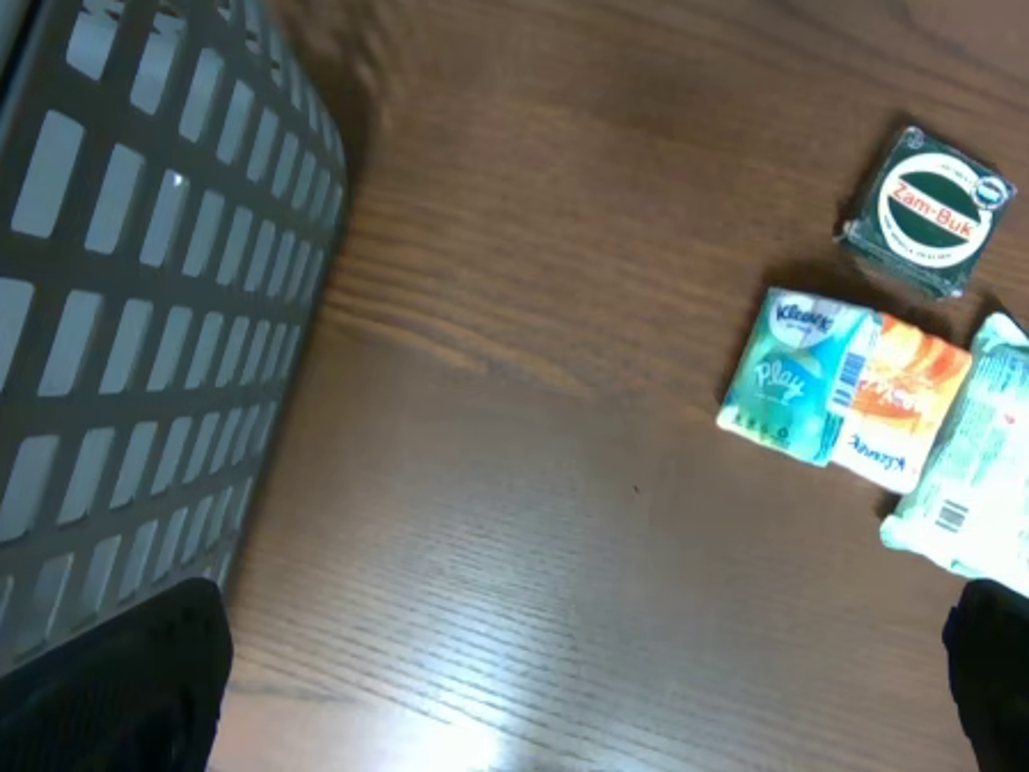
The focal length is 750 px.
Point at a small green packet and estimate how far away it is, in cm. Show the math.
Position in the image: (933, 202)
Opposite edges: (895, 273), (963, 153)
Apparent size = √((963 − 895)² + (273 − 153)²) = 138 px
Physical size ≈ 6.7 cm
Depth = focal length × physical size ÷ apparent size = 750 × 6.7 ÷ 138 = 36.4 cm
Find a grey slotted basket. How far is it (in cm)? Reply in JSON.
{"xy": [63, 424], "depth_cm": 18.9}
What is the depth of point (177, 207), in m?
0.216
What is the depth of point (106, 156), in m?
0.174
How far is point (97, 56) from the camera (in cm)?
16.8
